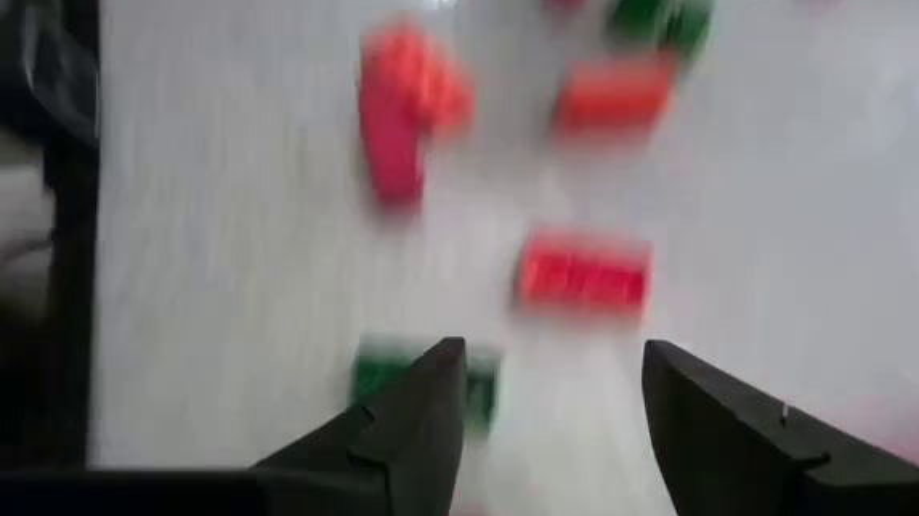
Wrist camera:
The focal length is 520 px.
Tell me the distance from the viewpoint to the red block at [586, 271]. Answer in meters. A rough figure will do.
Roughly 0.26 m
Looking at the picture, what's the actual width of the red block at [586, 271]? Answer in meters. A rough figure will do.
Roughly 0.06 m
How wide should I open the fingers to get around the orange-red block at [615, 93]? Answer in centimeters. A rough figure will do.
Roughly 4 cm
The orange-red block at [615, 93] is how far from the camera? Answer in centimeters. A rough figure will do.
Roughly 29 cm
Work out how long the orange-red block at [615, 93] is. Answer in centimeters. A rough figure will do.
Roughly 6 cm
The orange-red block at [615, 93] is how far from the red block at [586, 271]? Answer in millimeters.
Roughly 105 mm
